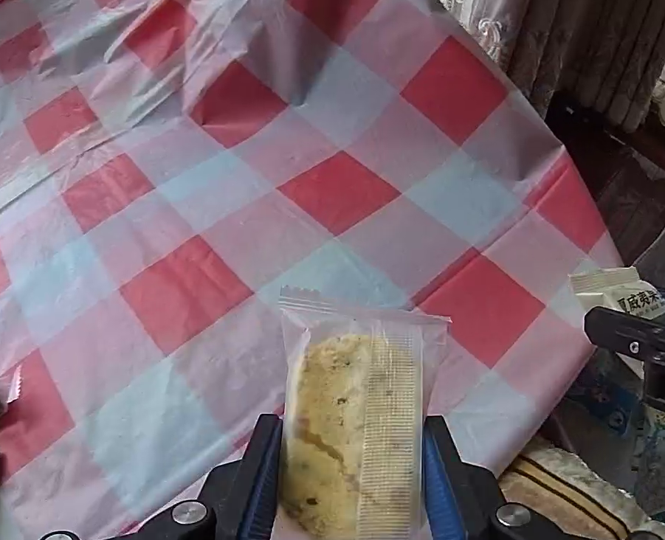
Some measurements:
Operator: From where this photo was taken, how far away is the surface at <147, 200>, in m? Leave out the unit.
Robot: 0.269
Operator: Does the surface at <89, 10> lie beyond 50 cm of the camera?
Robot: no
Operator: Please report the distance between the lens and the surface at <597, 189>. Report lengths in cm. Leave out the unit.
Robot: 133.3
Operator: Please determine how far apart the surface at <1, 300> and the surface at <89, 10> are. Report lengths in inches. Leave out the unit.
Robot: 11.4
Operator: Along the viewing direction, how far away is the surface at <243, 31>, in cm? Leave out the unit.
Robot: 29.3
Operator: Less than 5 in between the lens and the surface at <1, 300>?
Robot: no
